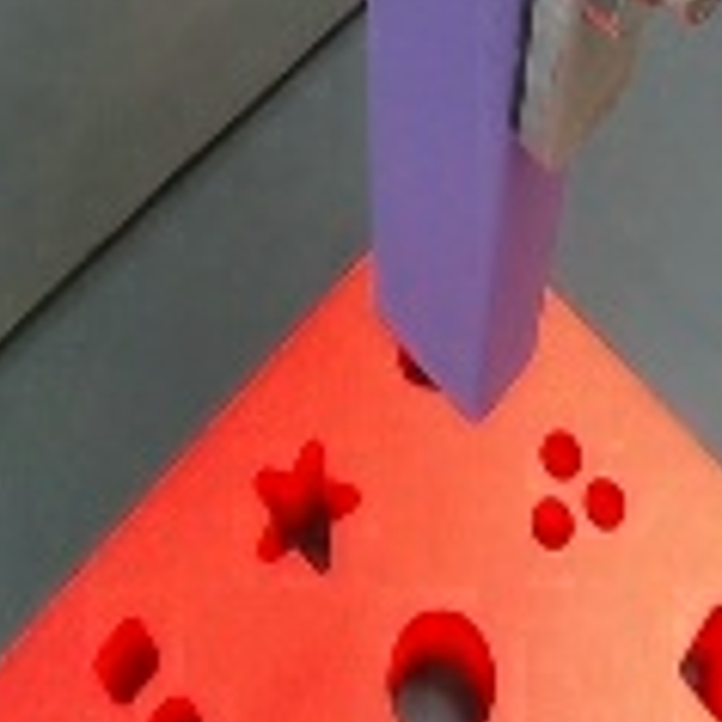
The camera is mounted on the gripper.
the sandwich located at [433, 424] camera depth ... Not visible.
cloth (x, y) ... Not visible.
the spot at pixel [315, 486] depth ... 0.37 m.
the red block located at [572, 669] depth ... 0.32 m.
